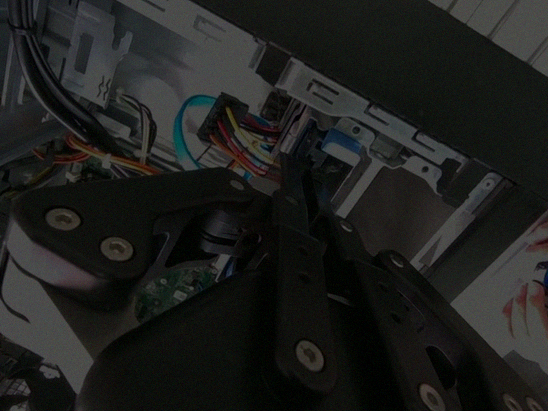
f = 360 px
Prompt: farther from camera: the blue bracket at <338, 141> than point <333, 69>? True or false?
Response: true

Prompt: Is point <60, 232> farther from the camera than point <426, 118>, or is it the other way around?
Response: point <426, 118>

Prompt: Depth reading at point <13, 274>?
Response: Maybe 7.1 cm.

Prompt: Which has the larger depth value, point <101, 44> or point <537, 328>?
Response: Point <537, 328> sits farther back.

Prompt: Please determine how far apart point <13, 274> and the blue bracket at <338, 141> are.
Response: Roughly 12.0 cm in a straight line.

